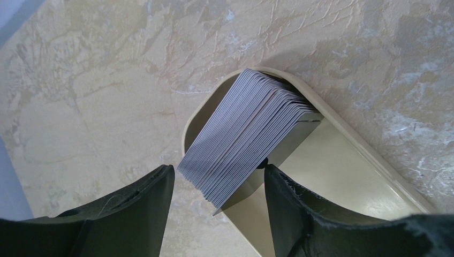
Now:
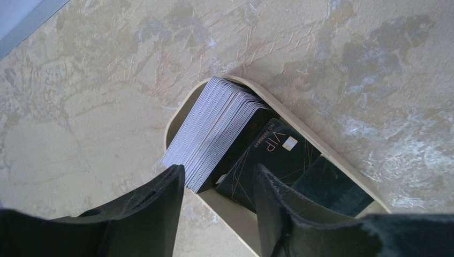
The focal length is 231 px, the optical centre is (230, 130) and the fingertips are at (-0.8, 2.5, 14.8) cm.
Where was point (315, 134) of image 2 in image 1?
[355, 133]
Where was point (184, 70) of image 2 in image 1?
[197, 48]
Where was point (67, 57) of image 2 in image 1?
[74, 32]
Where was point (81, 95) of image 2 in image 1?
[89, 74]
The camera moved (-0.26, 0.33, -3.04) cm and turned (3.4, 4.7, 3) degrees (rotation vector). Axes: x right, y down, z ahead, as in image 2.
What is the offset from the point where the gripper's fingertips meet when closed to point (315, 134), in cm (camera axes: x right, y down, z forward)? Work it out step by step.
In image 1: (355, 133)
Lens distortion: small, but the shift is too small to rely on once the turn is undone
Depth by eye ~ 17.6 cm
Right of the camera = (x - centre x) * depth / focal length = (315 - 230) * 17.6 / 231 = 6.5 cm
Down from the camera = (y - centre y) * depth / focal length = (134 - 130) * 17.6 / 231 = 0.3 cm
From the fingertips = (right, down, depth) - fingertips = (6.5, 0.3, 17.6) - (-0.8, 2.5, 14.8) = (7.3, -2.2, 2.8) cm
If I closed now, would that point be between the fingertips? no
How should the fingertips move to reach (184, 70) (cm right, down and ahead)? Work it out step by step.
In image 1: (197, 48)
Lens distortion: small
Without the rotation = (197, 48) rotated by (-3.4, -4.7, -3) degrees = (174, 64)
Disparity in x = 174 - 184 = -10 px
Pixels from centre = 174 - 230 = -56 px
Depth = (focal length * move right - pixels from centre * move ahead) / disparity = (231 * (-0.26) - (-56) * (-3.04)) / (-10) = (-60.06 - 170.24) / (-10) = -230.3 / (-10) = 23.0 cm
Right of the camera = (x - centre x) * depth / focal length = (184 - 230) * 23.0 / 231 = -4.6 cm
Down from the camera = (y - centre y) * depth / focal length = (70 - 130) * 23.0 / 231 = -6.0 cm
From the fingertips = (right, down, depth) - fingertips = (-4.6, -6.0, 23.0) - (-0.8, 2.5, 14.8) = (-3.8, -8.5, 8.2) cm
If I closed now, would that point be between the fingertips? no
